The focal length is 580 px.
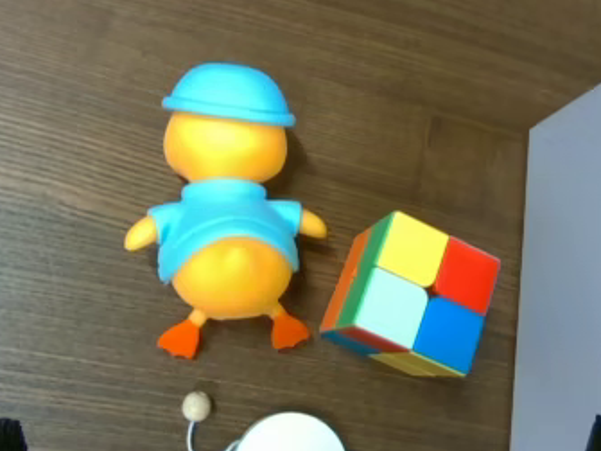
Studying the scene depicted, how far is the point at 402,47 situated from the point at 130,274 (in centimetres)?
18.1

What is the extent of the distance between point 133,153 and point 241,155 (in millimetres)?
60

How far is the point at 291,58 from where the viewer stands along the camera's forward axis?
292mm

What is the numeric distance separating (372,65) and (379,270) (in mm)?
129

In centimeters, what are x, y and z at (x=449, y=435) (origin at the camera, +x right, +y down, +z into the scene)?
(6.8, 9.7, 26.4)

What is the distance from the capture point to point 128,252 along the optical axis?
25.0 centimetres

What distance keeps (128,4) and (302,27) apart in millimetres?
85

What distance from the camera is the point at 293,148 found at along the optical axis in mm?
280

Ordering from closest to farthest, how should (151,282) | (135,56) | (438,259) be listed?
(438,259)
(151,282)
(135,56)

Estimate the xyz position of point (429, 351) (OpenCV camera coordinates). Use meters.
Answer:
(0.049, 0.047, 0.217)

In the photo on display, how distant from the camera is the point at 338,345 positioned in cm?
26.1

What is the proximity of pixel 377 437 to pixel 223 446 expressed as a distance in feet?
0.22

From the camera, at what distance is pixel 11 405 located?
8.90 inches

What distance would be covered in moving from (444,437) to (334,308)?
0.263ft

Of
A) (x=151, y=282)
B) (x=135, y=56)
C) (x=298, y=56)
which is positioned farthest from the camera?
(x=298, y=56)

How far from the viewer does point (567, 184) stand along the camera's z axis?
0.27m

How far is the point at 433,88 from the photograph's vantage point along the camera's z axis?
0.31 m

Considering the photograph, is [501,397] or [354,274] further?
[501,397]

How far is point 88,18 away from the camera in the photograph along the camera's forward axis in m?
0.27

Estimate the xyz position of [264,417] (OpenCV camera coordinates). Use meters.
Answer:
(-0.015, 0.082, 0.247)

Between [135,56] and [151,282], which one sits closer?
[151,282]

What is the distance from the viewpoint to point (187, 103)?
0.22 m

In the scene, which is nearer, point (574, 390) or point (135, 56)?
point (574, 390)
